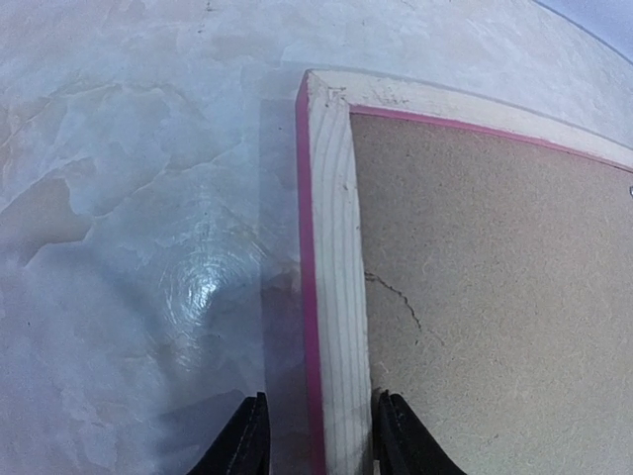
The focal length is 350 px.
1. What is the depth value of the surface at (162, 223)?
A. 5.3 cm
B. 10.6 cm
B.
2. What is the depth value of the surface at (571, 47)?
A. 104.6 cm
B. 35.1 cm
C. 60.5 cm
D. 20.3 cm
D.
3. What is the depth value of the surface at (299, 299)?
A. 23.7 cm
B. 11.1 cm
B.
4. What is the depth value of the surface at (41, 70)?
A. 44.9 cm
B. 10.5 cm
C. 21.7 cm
B.
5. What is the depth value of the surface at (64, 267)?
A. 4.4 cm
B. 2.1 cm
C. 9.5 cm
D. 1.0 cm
C.
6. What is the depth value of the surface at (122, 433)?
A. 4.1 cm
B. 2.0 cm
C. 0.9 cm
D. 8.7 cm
D.
